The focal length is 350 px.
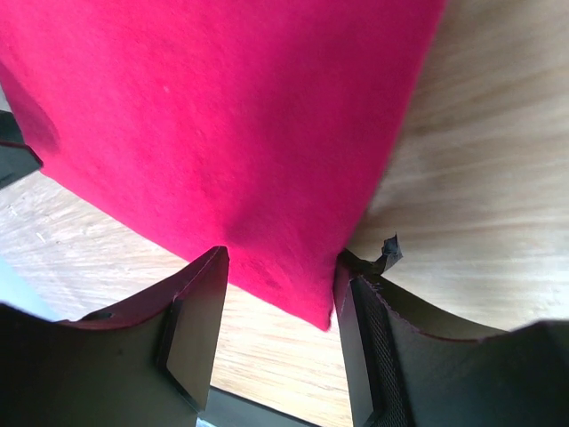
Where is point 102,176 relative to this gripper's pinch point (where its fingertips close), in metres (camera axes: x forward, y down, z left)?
(0.035, -0.037, 0.095)

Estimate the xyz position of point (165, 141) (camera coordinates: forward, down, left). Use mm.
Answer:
(143, -29, 50)

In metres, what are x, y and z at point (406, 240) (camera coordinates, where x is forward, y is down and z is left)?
(0.127, 0.010, -0.044)

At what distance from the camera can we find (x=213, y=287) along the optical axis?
4.78 inches

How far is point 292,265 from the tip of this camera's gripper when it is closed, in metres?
0.007

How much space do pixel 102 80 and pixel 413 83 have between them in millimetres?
125

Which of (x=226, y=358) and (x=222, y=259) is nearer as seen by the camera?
(x=222, y=259)

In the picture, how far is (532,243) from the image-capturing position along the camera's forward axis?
103 millimetres

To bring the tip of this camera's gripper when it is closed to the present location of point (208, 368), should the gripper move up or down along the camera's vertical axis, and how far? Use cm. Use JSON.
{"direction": "down", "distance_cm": 3.4}

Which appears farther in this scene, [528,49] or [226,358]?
[226,358]

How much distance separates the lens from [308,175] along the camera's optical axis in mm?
119

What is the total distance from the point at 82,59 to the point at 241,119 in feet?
0.270

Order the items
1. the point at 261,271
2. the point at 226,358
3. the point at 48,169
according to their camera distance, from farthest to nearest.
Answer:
the point at 226,358 → the point at 48,169 → the point at 261,271

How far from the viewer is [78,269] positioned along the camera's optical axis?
0.396m

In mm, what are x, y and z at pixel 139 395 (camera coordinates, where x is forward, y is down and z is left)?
(66, 35, 28)

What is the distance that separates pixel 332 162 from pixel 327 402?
0.673 ft

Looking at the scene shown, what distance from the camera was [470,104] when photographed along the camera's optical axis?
90 millimetres

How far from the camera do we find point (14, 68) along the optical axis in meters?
0.175

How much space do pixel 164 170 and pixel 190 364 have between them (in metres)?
0.089

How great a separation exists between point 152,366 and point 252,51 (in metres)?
0.087

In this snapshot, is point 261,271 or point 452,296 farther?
point 261,271

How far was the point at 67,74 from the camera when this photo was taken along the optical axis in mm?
156

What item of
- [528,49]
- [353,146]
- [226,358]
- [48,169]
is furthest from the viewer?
[226,358]

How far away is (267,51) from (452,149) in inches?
2.37

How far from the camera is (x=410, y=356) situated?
6.1cm

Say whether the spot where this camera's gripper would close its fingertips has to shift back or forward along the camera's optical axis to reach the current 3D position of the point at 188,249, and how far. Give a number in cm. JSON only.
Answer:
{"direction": "forward", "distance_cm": 2.9}

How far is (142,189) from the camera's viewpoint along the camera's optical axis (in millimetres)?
171
